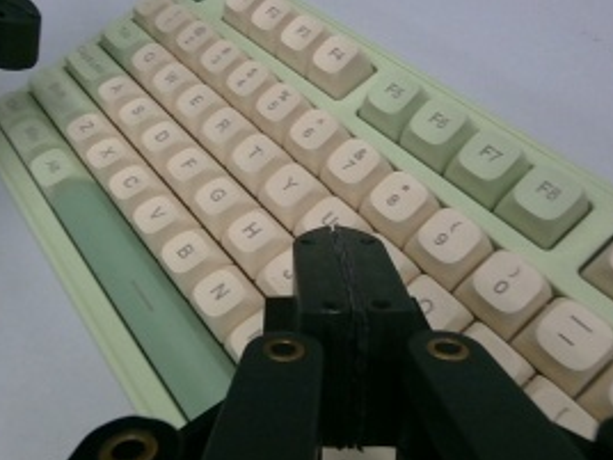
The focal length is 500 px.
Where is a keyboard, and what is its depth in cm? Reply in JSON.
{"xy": [225, 129], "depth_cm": 17.9}
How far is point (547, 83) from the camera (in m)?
0.193
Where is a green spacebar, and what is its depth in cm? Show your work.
Position in the image: (190, 362)
Opposite edges: (115, 308), (165, 276)
Apparent span = sqrt((165 - 115)**2 + (308 - 276)**2) = 59 px
Actual span ~ 1.7 cm
Depth = focal length * actual span / apparent span = 500 * 1.7 / 59 = 14.4 cm
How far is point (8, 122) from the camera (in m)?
0.207
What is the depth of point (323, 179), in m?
0.162
